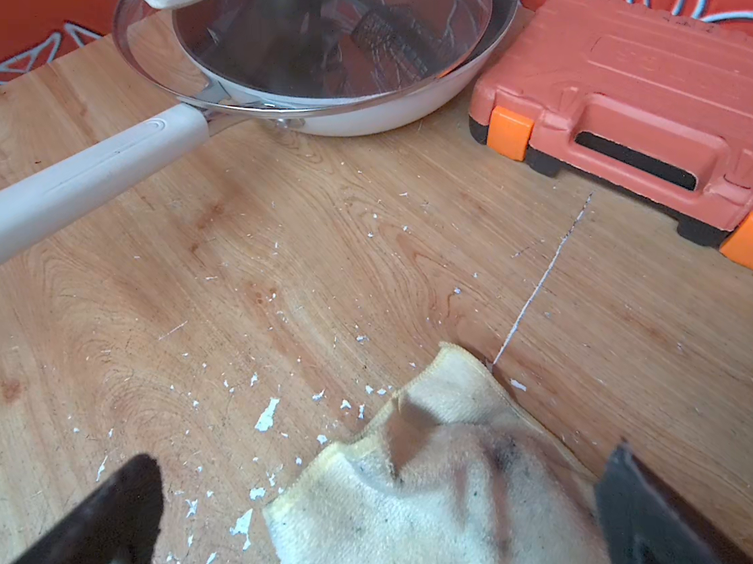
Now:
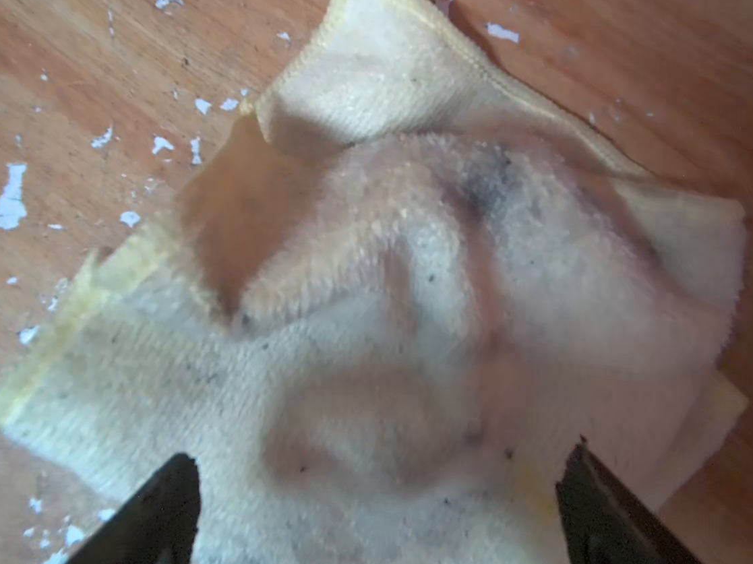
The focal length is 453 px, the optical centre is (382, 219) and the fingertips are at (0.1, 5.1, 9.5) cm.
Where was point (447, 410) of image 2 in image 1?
out of view
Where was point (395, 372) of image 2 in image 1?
[450, 552]
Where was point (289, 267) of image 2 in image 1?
[419, 464]
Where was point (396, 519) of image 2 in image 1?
out of view
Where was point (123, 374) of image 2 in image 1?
[326, 509]
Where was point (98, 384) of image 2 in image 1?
[316, 509]
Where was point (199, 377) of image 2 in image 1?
[353, 526]
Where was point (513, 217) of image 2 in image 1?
[516, 474]
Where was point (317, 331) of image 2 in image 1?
[414, 516]
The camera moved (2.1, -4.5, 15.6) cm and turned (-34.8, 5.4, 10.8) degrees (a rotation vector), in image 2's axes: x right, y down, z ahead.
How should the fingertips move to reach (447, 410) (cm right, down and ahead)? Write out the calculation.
Match in image 1: out of view, so can't triangulate
Estimated depth ≈ 11.7 cm
Right of the camera ≈ 1.7 cm
Down from the camera ≈ 4.6 cm
Offset = (right, down, depth) − fingertips = (1.7, 4.6, 11.7) − (0.1, 5.1, 9.5) = (1.6, -0.5, 2.2) cm
If I closed now, would that point be between the fingertips? no
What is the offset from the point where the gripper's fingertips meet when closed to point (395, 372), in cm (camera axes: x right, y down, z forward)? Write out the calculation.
Match in image 1: (450, 552)
Lens distortion: small, but non-square pixels can throw off triangulation
Estimated depth ≈ 11.8 cm
Right of the camera ≈ 0.3 cm
Down from the camera ≈ 3.7 cm
Offset = (right, down, depth) − fingertips = (0.3, 3.7, 11.8) − (0.1, 5.1, 9.5) = (0.2, -1.4, 2.3) cm
If I closed now, would that point be between the fingertips? no
